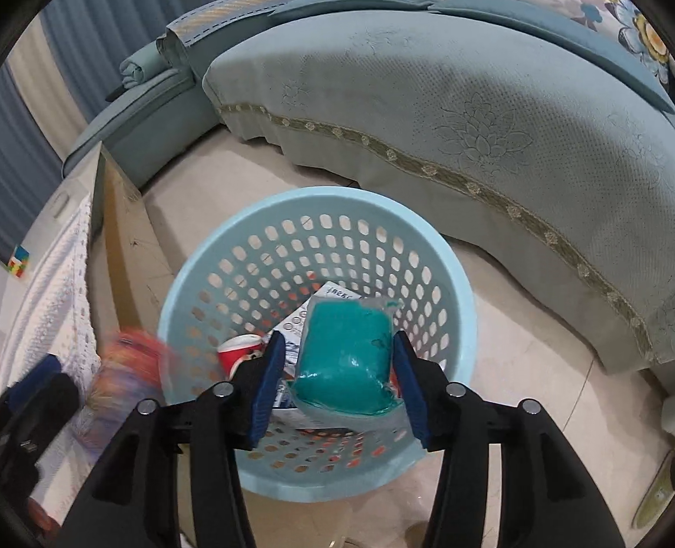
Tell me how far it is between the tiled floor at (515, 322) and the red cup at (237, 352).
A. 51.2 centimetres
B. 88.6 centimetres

A

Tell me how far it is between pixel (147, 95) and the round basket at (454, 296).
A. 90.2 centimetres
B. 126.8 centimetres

B

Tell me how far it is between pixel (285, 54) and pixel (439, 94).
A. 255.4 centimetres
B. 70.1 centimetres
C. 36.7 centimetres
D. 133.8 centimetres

C

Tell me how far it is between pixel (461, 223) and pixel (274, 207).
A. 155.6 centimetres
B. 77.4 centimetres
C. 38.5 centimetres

C

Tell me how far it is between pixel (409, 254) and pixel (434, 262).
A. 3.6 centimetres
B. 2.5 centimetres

A

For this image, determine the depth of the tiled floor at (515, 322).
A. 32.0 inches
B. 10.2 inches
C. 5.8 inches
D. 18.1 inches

D

